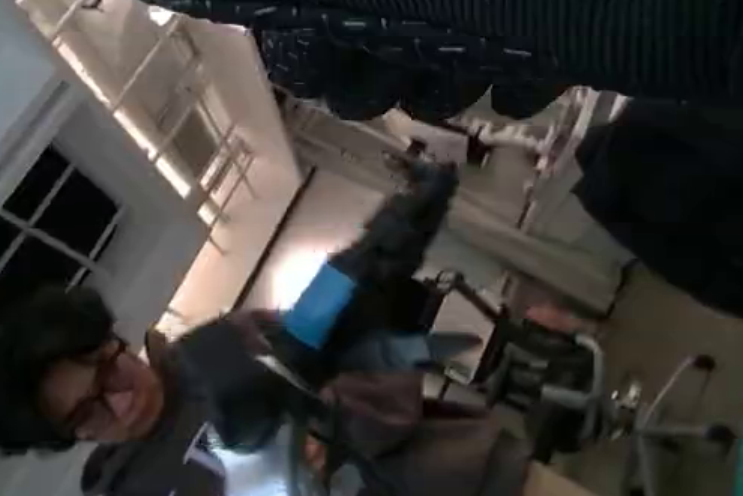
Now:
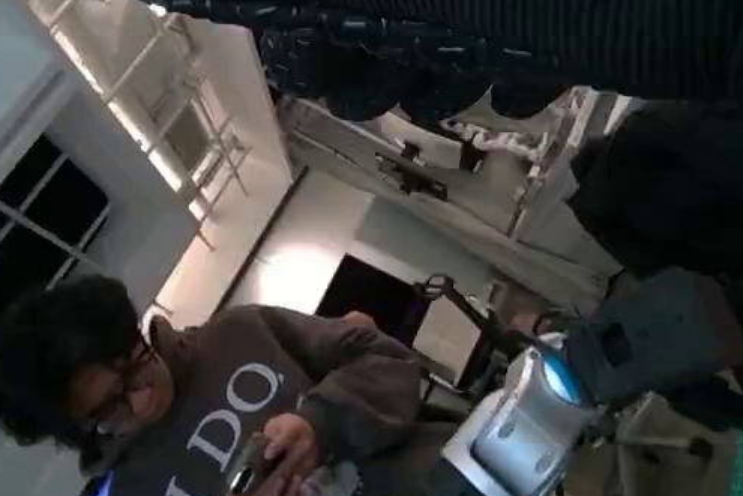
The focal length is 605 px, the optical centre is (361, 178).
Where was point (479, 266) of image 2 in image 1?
[490, 260]
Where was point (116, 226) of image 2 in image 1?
[126, 234]
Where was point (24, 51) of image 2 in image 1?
[28, 64]
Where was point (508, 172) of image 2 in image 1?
[515, 165]
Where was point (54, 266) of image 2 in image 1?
[67, 277]
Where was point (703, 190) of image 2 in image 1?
[708, 173]
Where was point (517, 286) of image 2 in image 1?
[529, 279]
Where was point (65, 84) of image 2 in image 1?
[69, 96]
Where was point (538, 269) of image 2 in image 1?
[549, 261]
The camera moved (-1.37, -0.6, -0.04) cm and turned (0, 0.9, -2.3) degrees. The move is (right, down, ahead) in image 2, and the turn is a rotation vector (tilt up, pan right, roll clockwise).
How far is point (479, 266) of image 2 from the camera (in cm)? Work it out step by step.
In image 1: (490, 260)
Lens distortion: small
With the camera's turn undone = (490, 260) rotated by (0, -0.9, 2.3) degrees = (477, 265)
Disparity in x = 477 - 479 = -2 px, too small to triangulate
Estimated depth ≈ 453.0 cm
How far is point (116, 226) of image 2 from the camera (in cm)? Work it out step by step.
In image 1: (126, 234)
Lens distortion: small
With the camera's turn undone = (126, 234) rotated by (0, -0.9, 2.3) degrees = (113, 225)
Disparity in x = 113 - 116 = -3 px, too small to triangulate
Estimated depth ≈ 351.8 cm
